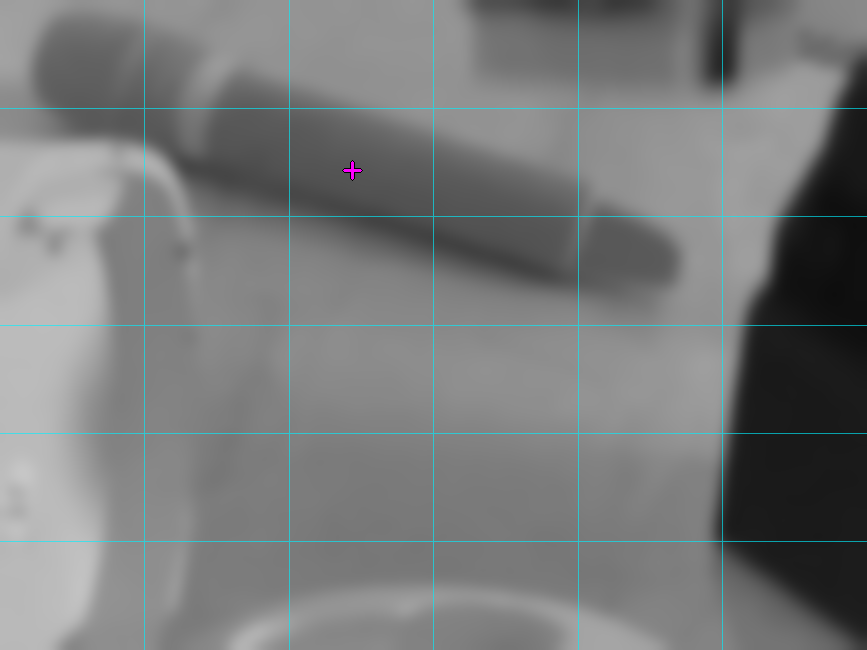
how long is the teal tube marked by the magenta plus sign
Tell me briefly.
Around 23.2cm, longest side.
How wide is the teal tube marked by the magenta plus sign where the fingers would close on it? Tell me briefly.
My estimate is 3.4cm.
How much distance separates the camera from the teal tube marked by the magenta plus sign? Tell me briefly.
Estimated at 42.6cm.
